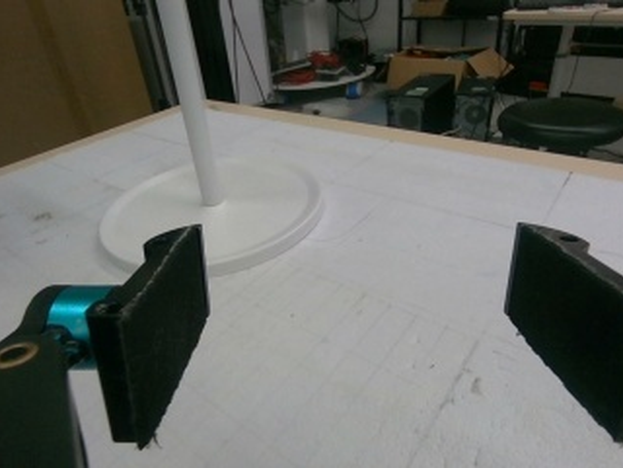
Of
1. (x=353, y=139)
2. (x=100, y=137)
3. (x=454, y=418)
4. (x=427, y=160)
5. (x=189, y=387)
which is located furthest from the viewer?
(x=100, y=137)

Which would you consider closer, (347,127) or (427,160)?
(427,160)

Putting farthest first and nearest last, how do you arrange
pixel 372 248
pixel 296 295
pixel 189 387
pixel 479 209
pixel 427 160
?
pixel 427 160
pixel 479 209
pixel 372 248
pixel 296 295
pixel 189 387

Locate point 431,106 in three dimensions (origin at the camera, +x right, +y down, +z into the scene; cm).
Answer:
(50.9, -54.2, 179.5)

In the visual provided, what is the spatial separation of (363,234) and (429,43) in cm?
360.0

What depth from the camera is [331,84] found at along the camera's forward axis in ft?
9.95

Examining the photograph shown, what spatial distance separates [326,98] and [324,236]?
2962mm

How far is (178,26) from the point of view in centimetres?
32.2

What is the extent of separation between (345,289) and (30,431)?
26.0 cm

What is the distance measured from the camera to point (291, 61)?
332.0cm

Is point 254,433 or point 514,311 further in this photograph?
point 254,433

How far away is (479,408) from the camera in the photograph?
0.21 metres

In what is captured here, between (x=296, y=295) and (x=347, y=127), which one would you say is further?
(x=347, y=127)

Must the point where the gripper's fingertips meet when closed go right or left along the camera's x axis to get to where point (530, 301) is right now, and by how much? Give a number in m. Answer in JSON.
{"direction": "right", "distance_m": 0.039}

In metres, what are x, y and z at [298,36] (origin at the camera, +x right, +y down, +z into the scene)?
(-0.095, -1.496, 3.192)

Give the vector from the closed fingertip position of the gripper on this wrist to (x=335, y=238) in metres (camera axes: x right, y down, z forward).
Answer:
(0.011, -0.002, 0.242)

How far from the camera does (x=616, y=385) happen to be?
0.07 m

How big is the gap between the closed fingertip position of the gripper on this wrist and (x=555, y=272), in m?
0.05

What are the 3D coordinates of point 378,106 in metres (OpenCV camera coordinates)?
(0.460, -0.873, 2.892)

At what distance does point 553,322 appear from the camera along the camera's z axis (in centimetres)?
8.5

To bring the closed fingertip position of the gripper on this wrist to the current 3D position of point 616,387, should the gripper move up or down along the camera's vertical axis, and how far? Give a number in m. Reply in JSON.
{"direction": "down", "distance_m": 0.019}

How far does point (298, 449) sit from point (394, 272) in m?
0.15

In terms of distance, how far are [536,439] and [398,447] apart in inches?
2.56

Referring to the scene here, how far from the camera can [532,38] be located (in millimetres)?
2528

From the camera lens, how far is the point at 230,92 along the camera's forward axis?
159.1 cm

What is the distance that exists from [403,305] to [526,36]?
9.476 ft

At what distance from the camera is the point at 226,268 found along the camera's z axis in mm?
324
